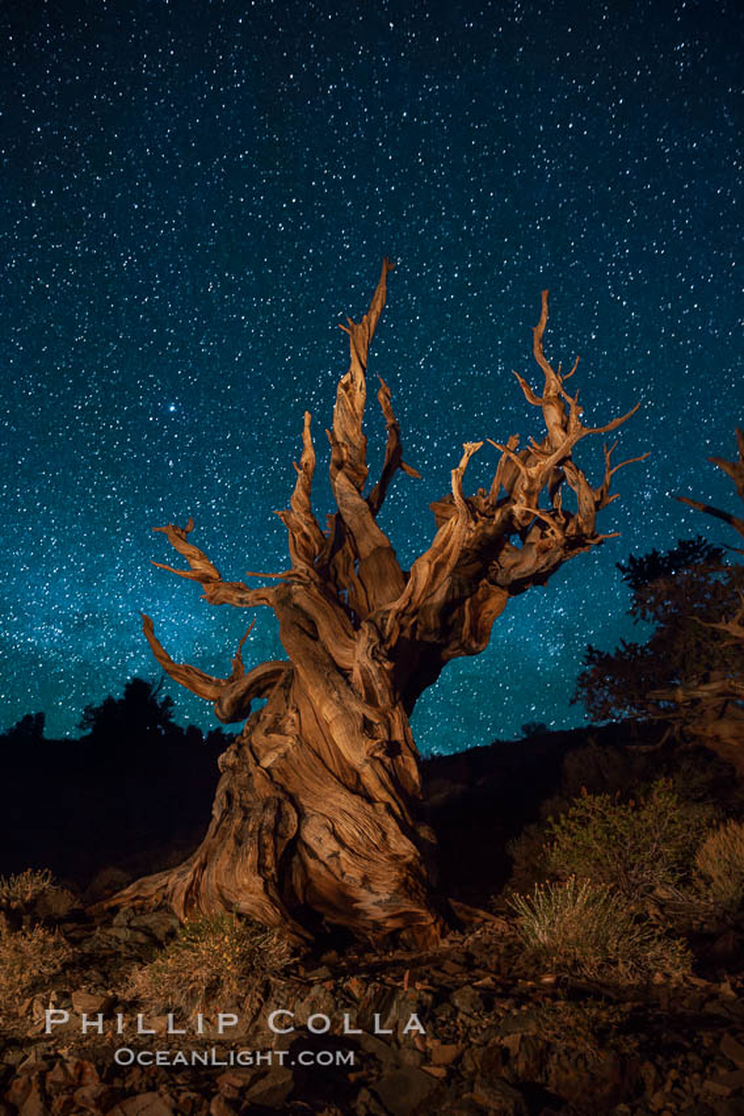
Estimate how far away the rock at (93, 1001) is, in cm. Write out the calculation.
Opposite edges: (71, 999), (115, 1004)
Actual size ≈ 35.1 cm
Size in the image = √((115 - 71)² + (1004 - 999)²) = 44 px
Focal length ≈ 690 px
Depth = focal length × actual size / size in the image = 690 × 35.1 / 44 = 550.4 cm
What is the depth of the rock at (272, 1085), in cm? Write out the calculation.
Opposite edges: (247, 1090), (293, 1090)
Actual size ≈ 27.1 cm
Size in the image = 293 - 247 = 46 px
Depth = focal length × actual size / size in the image = 690 × 27.1 / 46 = 406.5 cm
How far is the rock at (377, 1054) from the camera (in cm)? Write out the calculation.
Opposite edges: (379, 1034), (379, 1071)
Actual size ≈ 24.7 cm
Size in the image = 1071 - 1034 = 37 px
Depth = focal length × actual size / size in the image = 690 × 24.7 / 37 = 460.6 cm
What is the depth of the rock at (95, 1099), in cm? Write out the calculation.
Opposite edges: (73, 1098), (118, 1098)
Actual size ≈ 26.7 cm
Size in the image = 118 - 73 = 45 px
Depth = focal length × actual size / size in the image = 690 × 26.7 / 45 = 409.4 cm
